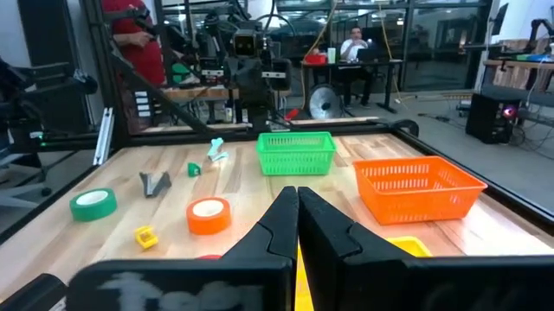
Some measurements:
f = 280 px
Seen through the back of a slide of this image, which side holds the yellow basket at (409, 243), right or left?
Left.

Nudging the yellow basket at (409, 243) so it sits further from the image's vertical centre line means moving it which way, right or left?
Right.

